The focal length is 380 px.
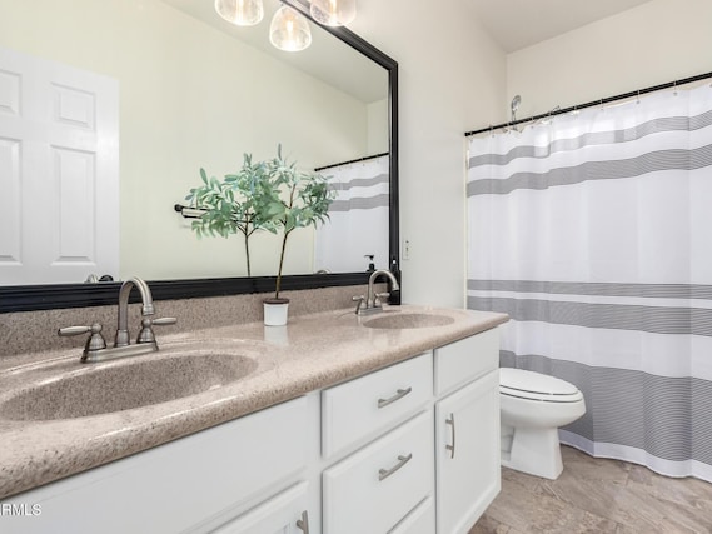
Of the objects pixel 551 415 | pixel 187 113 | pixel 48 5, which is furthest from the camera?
pixel 551 415

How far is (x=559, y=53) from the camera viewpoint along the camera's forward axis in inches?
107

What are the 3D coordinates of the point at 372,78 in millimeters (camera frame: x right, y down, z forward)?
(75, -875, 1751)

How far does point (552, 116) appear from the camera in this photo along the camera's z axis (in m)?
2.10

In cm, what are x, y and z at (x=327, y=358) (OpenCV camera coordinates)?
(-6, 20, 83)

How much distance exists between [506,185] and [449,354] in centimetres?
146

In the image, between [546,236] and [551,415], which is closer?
[551,415]

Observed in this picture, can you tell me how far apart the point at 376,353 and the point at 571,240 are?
1.64 metres

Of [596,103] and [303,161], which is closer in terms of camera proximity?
[303,161]

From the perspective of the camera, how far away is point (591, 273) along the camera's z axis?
1.98 metres

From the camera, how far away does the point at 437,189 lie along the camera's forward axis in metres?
2.15

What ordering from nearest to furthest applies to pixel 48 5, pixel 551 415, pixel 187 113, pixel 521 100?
pixel 48 5 < pixel 187 113 < pixel 551 415 < pixel 521 100

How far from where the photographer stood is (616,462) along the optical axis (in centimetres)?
194

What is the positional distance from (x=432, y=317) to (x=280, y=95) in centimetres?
103

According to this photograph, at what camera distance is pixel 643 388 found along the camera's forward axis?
1.85m

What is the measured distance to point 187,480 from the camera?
53 centimetres

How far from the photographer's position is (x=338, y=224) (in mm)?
1602

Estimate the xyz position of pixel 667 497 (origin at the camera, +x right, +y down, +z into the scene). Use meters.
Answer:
(1.35, 1.00, 1.65)

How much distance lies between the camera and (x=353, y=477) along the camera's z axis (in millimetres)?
820

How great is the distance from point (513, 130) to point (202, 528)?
2.37 meters

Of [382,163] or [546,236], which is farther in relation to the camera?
[546,236]

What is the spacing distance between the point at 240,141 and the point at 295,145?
25cm

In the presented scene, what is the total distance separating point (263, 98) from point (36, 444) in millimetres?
1212
